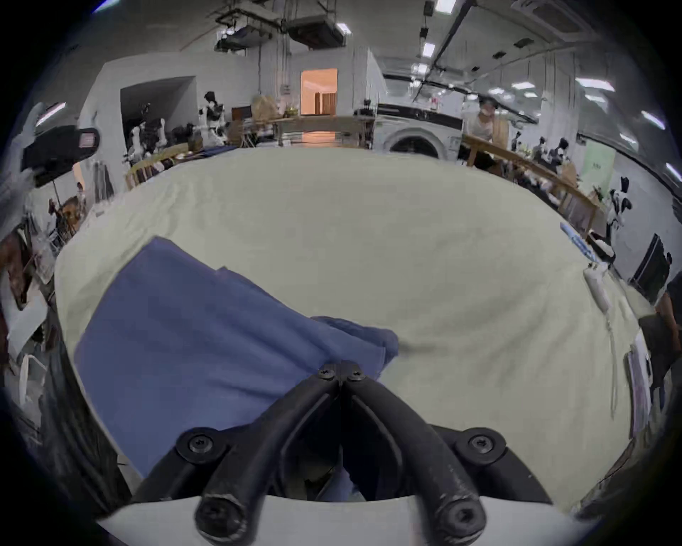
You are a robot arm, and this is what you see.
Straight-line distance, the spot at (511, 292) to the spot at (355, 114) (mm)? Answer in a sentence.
The vector from the spot at (511, 292) to the spot at (355, 114) has a length of 2844 millimetres.

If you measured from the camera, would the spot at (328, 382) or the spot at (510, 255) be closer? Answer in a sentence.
Of the two, the spot at (328, 382) and the spot at (510, 255), the one nearest the camera is the spot at (328, 382).

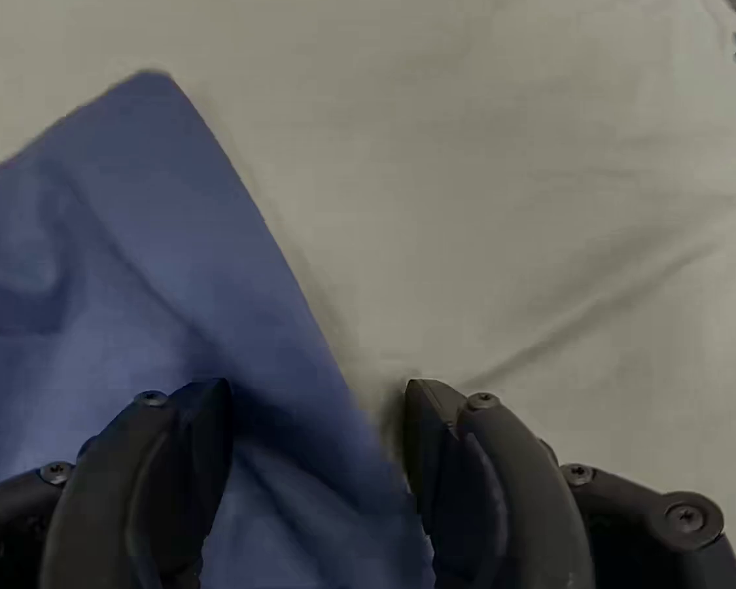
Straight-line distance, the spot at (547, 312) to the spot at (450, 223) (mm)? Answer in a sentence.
The vector from the spot at (547, 312) to the spot at (450, 223) has a length of 46 millimetres.

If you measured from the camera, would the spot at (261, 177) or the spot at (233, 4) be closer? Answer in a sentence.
Of the two, the spot at (261, 177) and the spot at (233, 4), the one nearest the camera is the spot at (261, 177).

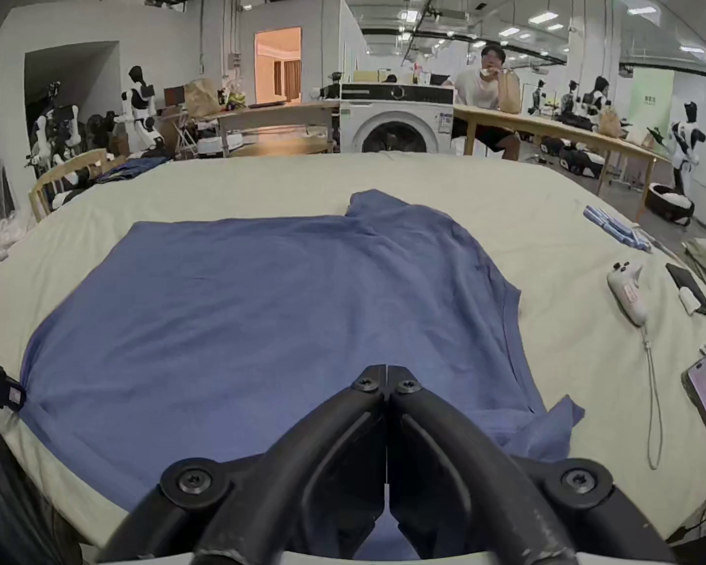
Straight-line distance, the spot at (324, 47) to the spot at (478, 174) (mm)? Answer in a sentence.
The vector from the spot at (324, 47) to the spot at (478, 174) has a length of 5948 millimetres.

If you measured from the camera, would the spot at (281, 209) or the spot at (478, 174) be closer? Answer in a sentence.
Of the two, the spot at (281, 209) and the spot at (478, 174), the one nearest the camera is the spot at (281, 209).

